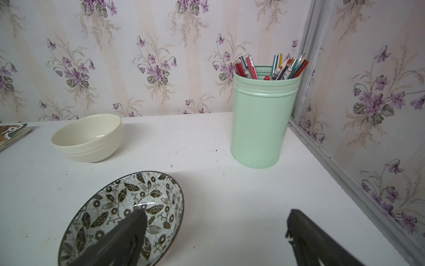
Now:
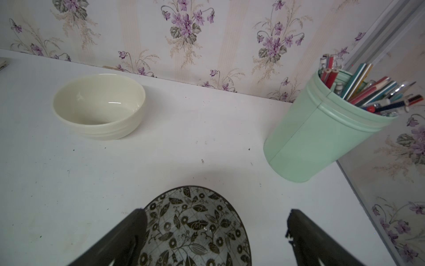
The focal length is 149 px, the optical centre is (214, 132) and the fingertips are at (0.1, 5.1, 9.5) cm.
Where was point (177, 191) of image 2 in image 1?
[131, 177]
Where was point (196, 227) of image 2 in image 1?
[154, 212]
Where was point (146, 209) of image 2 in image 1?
[101, 191]
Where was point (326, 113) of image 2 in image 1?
[246, 93]
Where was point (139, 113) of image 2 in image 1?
[114, 134]
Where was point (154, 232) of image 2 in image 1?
[114, 216]
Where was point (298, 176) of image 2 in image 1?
[262, 161]
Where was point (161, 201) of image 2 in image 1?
[117, 185]
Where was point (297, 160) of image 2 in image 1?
[249, 144]
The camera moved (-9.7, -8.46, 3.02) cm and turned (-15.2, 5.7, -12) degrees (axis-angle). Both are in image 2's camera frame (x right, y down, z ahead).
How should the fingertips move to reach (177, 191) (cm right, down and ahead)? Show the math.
Same point in image 1: (131, 177)
Lens distortion: small
Without the rotation = (131, 177) rotated by (15.2, -5.7, 12) degrees = (109, 118)
Shift in y = 118 − 191 = -73 px
Pixels from centre = 118 − 132 = -14 px
Depth = (focal length × move down − pixels from centre × move ahead) ÷ shift = (149 × (-8.46) − (-14) × 3.02) ÷ (-73) = (-1260.54 − (-42.28)) ÷ (-73) = -1218.26 ÷ (-73) = 16.7 cm
Right of the camera ≈ -4.1 cm
Down from the camera ≈ 6.2 cm
From the fingertips = (right, down, depth) − fingertips = (-4.1, 6.2, 16.7) − (0.1, 5.1, 9.5) = (-4.2, 1.1, 7.2) cm
Is that point where the fingertips would close? no
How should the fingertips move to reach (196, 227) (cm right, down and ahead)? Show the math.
Same point in image 1: (154, 212)
Lens distortion: small
Without the rotation = (154, 212) rotated by (15.2, -5.7, 12) degrees = (131, 155)
Shift in y = 155 − 227 = -72 px
Pixels from centre = 155 − 132 = 23 px
Depth = (focal length × move down − pixels from centre × move ahead) ÷ shift = (149 × (-8.46) − 23 × 3.02) ÷ (-72) = (-1260.54 − 69.46) ÷ (-72) = -1330 ÷ (-72) = 18.5 cm
Right of the camera ≈ -2.2 cm
Down from the camera ≈ 11.1 cm
From the fingertips = (right, down, depth) − fingertips = (-2.2, 11.1, 18.5) − (0.1, 5.1, 9.5) = (-2.3, 6.0, 9.0) cm
Is that point where the fingertips would close? no
